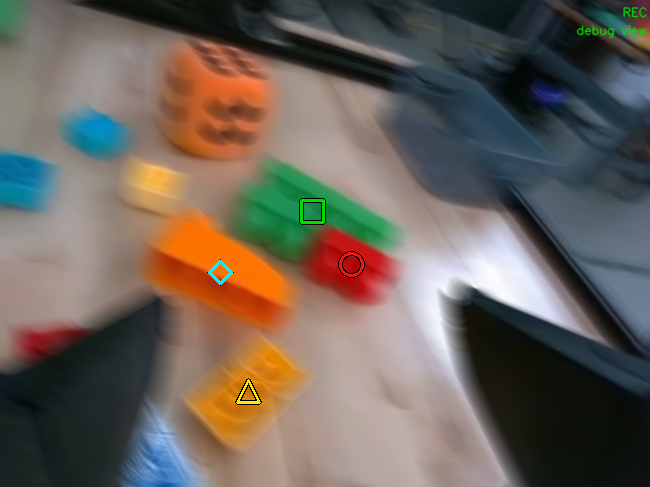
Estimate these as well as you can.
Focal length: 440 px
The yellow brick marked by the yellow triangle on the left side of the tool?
yes
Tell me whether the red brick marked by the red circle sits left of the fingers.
no
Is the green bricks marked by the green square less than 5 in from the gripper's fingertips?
no
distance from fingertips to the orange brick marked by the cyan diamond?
7.1 in
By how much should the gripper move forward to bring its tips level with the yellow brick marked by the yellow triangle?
4.2 in
